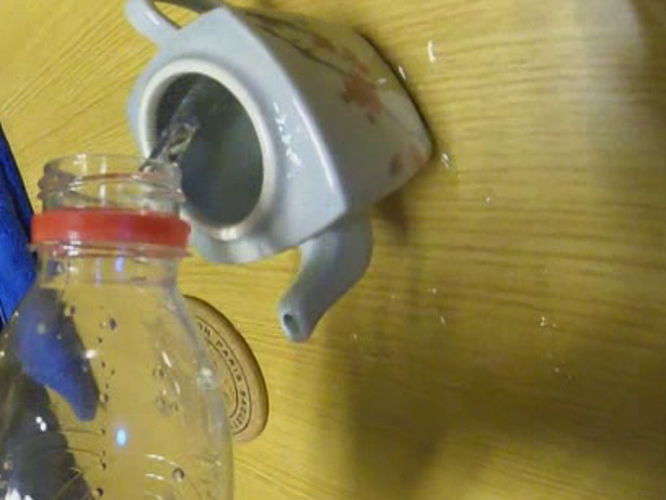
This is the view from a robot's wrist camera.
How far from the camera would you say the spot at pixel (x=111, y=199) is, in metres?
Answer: ~0.087 metres.
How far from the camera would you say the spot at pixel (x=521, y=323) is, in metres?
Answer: ~0.190 metres.
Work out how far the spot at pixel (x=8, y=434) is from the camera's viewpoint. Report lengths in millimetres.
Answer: ~69 millimetres.
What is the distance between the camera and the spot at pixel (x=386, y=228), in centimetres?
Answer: ~21.9 centimetres.
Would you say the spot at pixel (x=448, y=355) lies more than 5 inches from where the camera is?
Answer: Yes.
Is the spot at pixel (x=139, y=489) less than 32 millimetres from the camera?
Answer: No.
